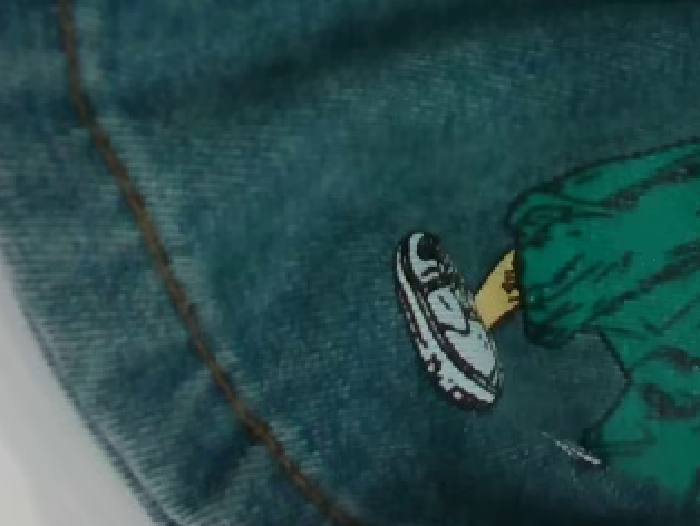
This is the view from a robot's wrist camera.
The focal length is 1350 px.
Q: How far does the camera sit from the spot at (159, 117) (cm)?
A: 16.9 cm from the camera.
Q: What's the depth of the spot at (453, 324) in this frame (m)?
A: 0.195 m.
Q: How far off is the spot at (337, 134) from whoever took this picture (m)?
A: Its depth is about 0.177 m.
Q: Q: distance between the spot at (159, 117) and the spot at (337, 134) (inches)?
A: approx 0.9 in
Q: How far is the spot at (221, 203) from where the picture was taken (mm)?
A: Its depth is about 172 mm.
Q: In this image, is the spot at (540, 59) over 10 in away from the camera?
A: no
